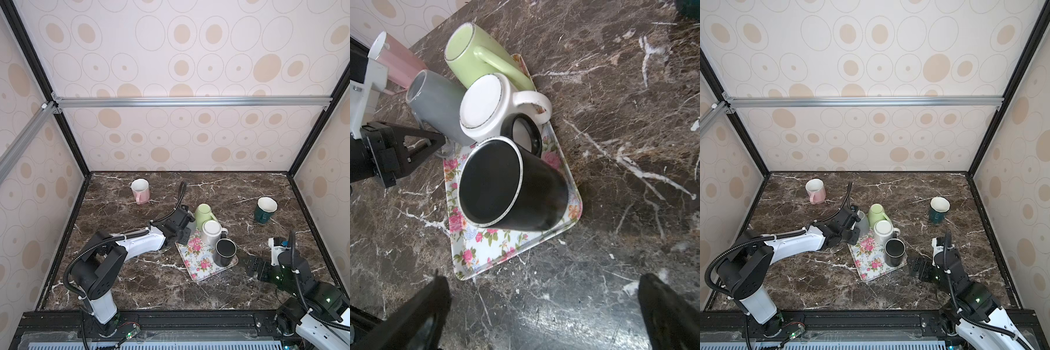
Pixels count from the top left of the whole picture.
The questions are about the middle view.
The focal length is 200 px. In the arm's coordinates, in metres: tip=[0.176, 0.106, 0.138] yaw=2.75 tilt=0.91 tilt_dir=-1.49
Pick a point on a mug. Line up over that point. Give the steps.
Mug: pixel (435, 103)
Going straight down, the gripper lands at: (608, 262)
Error right in the image ≈ -0.198 m
Error up in the image ≈ 0.195 m
Image right, in the arm's axes = (cos(yaw), sin(yaw)) = (cos(2.75), sin(2.75)) = (-0.924, 0.382)
Image up, in the arm's axes = (-sin(yaw), cos(yaw)) = (-0.382, -0.924)
Move = error right × image right + error up × image up = -0.198 × (-0.924, 0.382) + 0.195 × (-0.382, -0.924) = (0.108, -0.256) m
Target = tip + move = (0.176, 0.106) + (0.108, -0.256) = (0.284, -0.150) m
Distance to move = √(0.108² + (-0.256)²) = 0.278 m
Lined up before the move (within 0.02 m)? 0.278 ≥ 0.02, so no
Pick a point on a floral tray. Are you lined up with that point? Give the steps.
Floral tray: pixel (496, 245)
Going straight down, the gripper lands at: (608, 262)
Error right in the image ≈ -0.150 m
Error up in the image ≈ 0.015 m
Image right, in the arm's axes = (cos(yaw), sin(yaw)) = (cos(2.75), sin(2.75)) = (-0.924, 0.382)
Image up, in the arm's axes = (-sin(yaw), cos(yaw)) = (-0.382, -0.924)
Move = error right × image right + error up × image up = -0.150 × (-0.924, 0.382) + 0.015 × (-0.382, -0.924) = (0.133, -0.071) m
Target = tip + move = (0.176, 0.106) + (0.133, -0.071) = (0.309, 0.035) m
Distance to move = √(0.133² + (-0.071)²) = 0.151 m
Lined up (within 0.02 m)? 0.151 ≥ 0.02, so no
